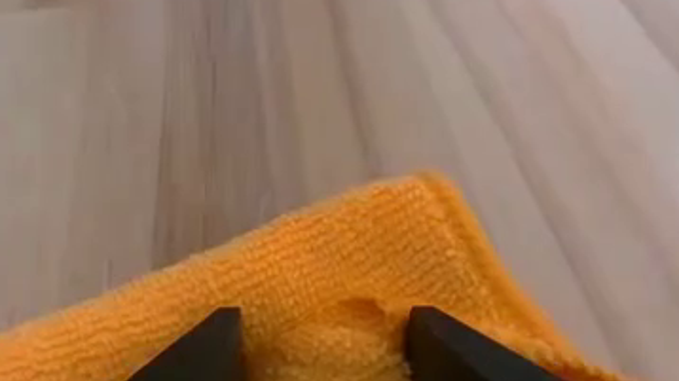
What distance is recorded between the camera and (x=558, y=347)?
0.358 feet

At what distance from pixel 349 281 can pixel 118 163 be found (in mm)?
61

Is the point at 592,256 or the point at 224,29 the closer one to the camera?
the point at 592,256

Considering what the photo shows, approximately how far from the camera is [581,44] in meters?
0.176

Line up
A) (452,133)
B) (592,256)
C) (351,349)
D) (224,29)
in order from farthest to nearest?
(224,29)
(452,133)
(592,256)
(351,349)

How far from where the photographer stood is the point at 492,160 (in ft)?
0.475

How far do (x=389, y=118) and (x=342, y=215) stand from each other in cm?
4.2

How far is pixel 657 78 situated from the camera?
16.8cm

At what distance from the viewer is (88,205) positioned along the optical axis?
127 mm

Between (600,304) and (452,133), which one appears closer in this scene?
(600,304)

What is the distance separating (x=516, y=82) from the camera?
0.163 metres

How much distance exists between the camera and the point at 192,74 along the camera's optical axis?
157mm

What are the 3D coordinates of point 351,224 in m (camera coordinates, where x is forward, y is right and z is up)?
(0.117, 0.002, -0.007)

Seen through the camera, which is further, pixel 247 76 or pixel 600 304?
pixel 247 76

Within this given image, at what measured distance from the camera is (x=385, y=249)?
0.116 meters

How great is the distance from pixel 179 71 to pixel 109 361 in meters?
0.085

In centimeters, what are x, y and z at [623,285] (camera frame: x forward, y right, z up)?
(12.5, 5.5, -1.9)

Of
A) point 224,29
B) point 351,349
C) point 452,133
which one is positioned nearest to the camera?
point 351,349

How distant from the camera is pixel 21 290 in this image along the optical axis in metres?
0.113

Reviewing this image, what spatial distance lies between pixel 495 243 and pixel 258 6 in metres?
0.097

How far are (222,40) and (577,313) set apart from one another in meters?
0.111

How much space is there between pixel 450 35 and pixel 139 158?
0.092m

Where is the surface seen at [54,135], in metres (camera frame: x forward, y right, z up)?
(0.140, -0.067, 0.013)
